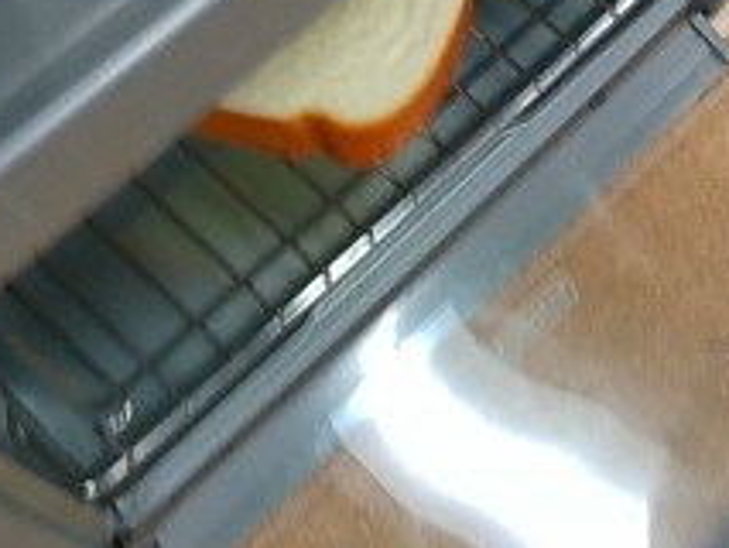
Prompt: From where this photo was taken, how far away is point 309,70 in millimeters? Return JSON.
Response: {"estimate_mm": 299}

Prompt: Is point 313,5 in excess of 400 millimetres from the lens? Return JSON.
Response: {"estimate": false}

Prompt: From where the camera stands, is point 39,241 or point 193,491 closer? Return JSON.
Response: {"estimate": "point 39,241"}

